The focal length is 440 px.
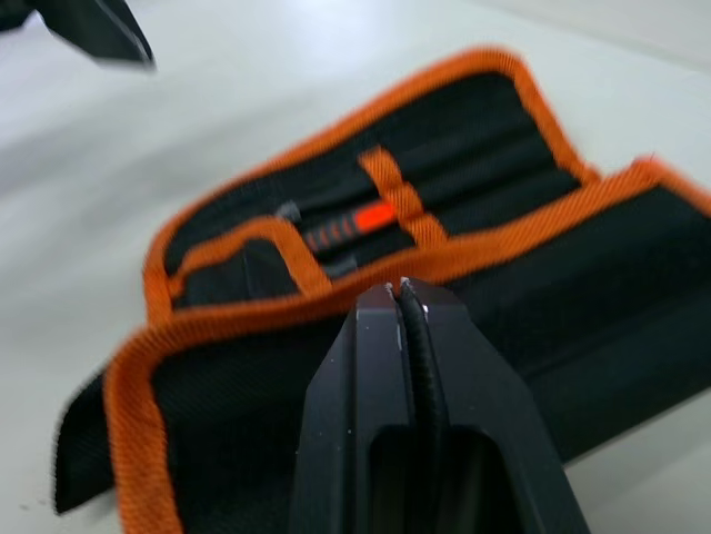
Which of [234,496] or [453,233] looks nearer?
[234,496]

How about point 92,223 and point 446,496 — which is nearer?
point 446,496

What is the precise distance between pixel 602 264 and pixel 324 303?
8.3cm

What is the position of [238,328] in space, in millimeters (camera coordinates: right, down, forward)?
(-33, 18, 121)

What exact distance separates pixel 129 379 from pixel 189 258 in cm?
6.4

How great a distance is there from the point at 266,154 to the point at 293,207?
49mm

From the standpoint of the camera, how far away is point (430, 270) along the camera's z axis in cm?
13.6

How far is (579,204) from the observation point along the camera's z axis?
0.144 meters

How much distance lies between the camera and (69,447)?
0.107 m

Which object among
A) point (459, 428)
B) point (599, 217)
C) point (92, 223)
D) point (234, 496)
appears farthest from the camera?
point (92, 223)

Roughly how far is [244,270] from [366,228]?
0.045m

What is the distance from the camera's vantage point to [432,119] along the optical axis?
0.594ft

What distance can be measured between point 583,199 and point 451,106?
2.71 inches

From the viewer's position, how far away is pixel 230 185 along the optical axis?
7.12 inches

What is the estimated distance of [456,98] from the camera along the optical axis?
183mm

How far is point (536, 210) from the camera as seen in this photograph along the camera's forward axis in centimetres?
14.9

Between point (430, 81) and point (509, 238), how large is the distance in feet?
0.270

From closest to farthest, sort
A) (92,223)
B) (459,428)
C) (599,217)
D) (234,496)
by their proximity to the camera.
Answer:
(459,428) < (234,496) < (599,217) < (92,223)

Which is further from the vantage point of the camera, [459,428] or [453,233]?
[453,233]

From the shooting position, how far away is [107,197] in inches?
7.83

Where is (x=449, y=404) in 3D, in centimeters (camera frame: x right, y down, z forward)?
(1.3, 1.9, 5.9)

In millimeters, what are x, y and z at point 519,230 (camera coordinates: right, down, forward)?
(53, -11, 142)

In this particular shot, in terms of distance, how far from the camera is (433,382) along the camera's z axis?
0.062m
